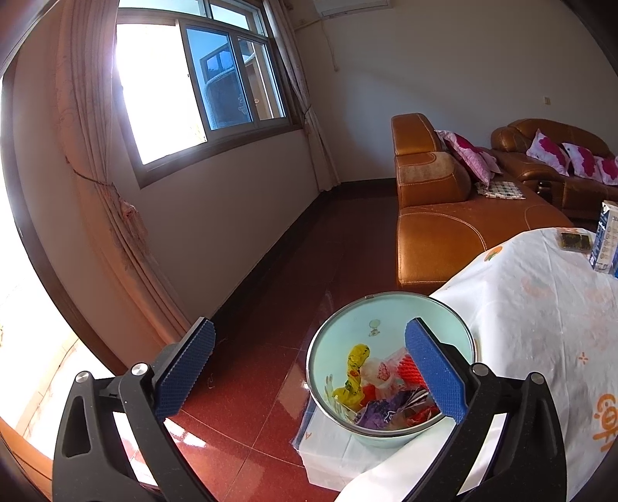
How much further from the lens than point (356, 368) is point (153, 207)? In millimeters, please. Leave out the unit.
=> 504
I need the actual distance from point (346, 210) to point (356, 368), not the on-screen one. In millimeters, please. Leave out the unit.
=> 2090
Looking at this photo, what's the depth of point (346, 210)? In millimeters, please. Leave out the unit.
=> 2331
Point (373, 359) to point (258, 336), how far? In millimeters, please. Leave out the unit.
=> 888
